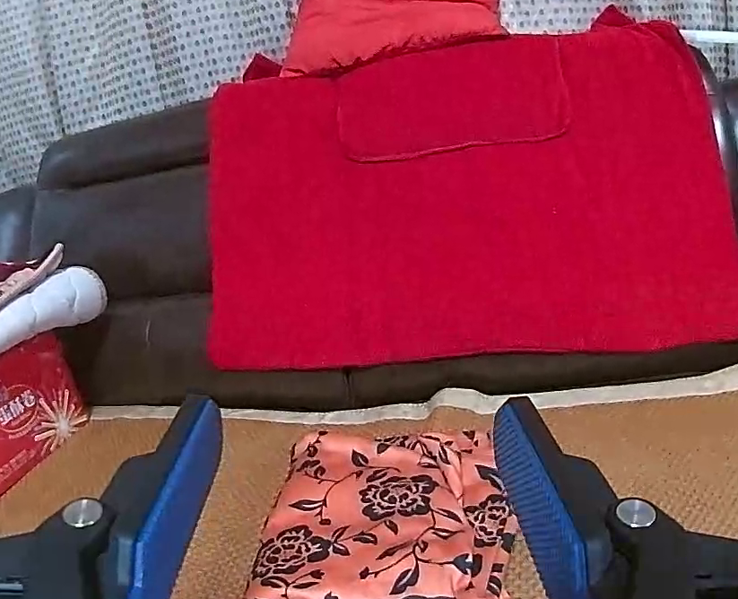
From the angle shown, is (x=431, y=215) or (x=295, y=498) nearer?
(x=295, y=498)

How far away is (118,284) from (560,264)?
2.484 ft

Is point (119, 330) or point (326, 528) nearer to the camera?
point (326, 528)

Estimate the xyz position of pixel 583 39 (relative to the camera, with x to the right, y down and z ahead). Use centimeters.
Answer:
(36.3, -42.4, 79.7)

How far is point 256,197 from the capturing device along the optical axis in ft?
2.89

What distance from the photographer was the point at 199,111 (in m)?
0.94

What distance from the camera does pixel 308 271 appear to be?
84.7 centimetres

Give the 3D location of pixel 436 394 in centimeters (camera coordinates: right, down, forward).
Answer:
(9.8, 14.0, 79.4)

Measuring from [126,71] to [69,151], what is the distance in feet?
0.75

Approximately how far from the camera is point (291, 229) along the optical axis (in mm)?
862

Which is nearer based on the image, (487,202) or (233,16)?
(487,202)

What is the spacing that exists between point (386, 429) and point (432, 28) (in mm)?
647

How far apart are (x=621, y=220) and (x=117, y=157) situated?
35.60 inches

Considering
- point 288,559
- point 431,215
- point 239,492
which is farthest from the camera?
point 431,215

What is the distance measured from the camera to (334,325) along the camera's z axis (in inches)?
32.61

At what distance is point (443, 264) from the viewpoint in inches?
31.66

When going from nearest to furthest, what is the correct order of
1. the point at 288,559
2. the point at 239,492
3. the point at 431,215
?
the point at 288,559 → the point at 239,492 → the point at 431,215

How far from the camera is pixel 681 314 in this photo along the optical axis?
0.71 metres

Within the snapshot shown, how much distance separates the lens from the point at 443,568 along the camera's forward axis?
1.403ft

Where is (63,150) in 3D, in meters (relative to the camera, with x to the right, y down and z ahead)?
(-0.645, -0.304, 1.004)

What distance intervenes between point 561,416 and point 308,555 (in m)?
0.37

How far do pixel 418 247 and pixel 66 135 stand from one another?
0.80 m

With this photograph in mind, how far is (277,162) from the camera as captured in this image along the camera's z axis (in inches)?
34.75
